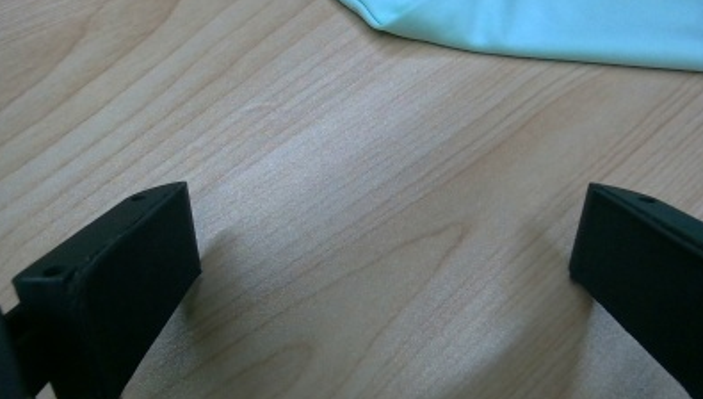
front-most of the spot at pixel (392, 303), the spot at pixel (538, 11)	The spot at pixel (392, 303).
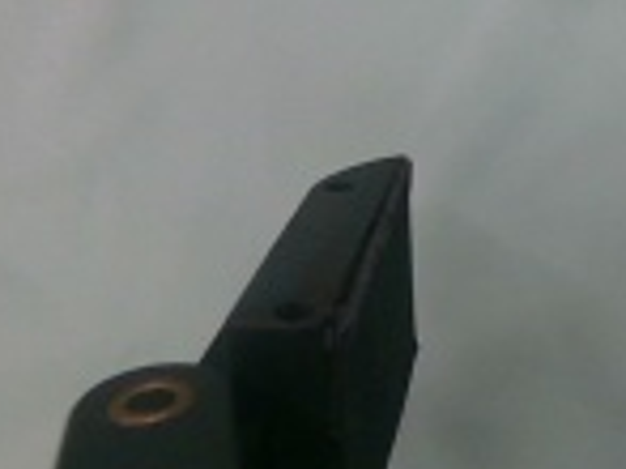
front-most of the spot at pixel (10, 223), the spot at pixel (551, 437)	The spot at pixel (551, 437).
